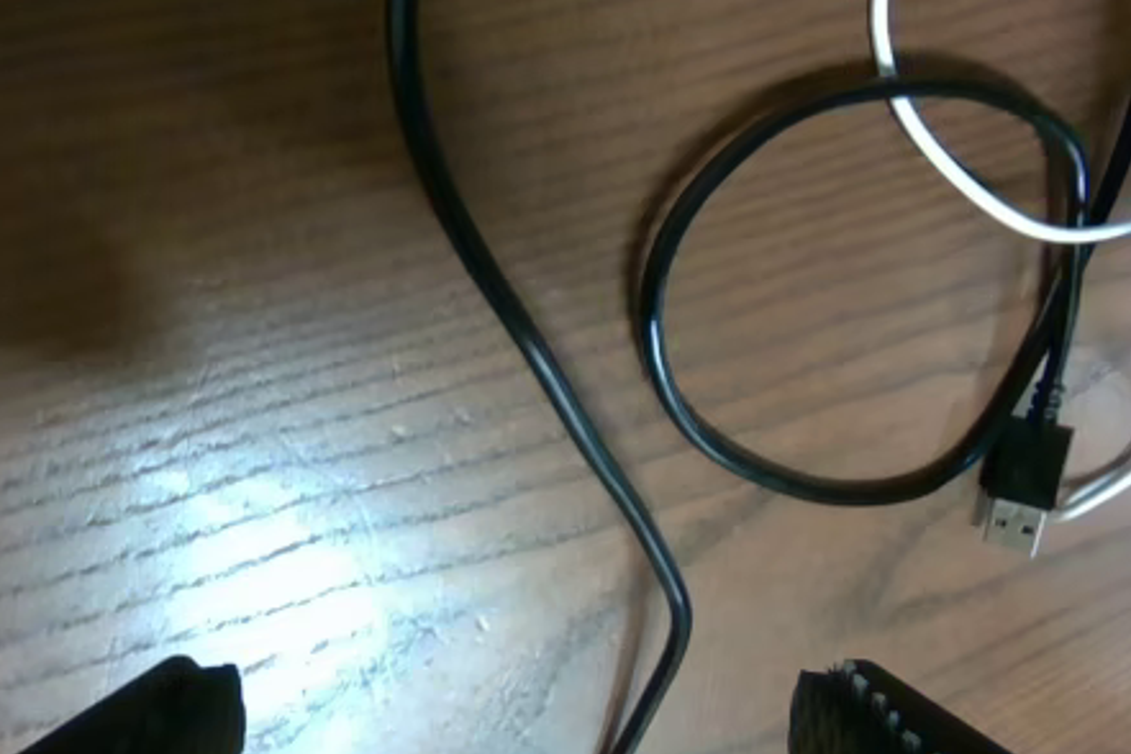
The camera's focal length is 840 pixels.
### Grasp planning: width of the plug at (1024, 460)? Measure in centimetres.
The plug at (1024, 460): about 2.0 centimetres.

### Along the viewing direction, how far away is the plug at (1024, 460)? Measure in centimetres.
About 20.7 centimetres from the camera.

